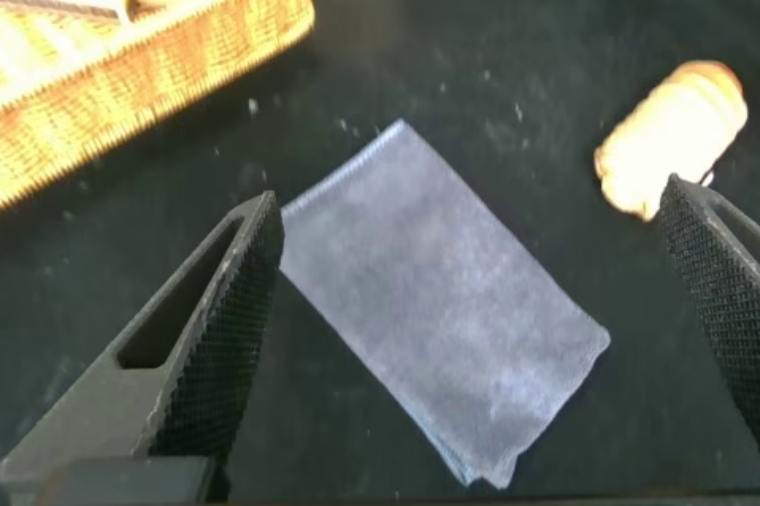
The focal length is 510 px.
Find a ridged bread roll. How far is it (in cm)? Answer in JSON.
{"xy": [670, 140], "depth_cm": 33.5}
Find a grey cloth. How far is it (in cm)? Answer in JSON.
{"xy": [445, 306], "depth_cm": 27.6}
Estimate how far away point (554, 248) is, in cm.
31.8
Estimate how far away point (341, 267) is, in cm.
27.7
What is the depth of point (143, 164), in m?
0.282
